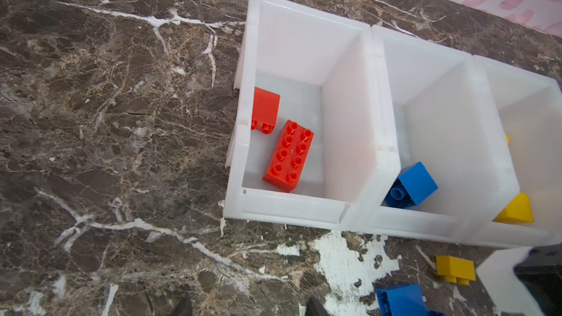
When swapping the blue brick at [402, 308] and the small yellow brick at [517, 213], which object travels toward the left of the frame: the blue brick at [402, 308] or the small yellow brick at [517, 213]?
The small yellow brick.
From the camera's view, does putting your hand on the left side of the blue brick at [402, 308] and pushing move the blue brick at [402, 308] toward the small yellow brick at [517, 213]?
Yes.
